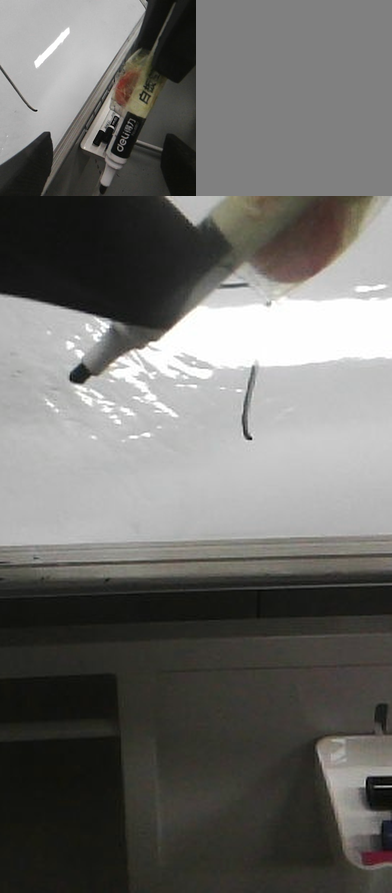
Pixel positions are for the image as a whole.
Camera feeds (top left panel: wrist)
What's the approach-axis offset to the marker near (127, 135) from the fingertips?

0.6 inches

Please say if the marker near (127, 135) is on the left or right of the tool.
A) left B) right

B) right

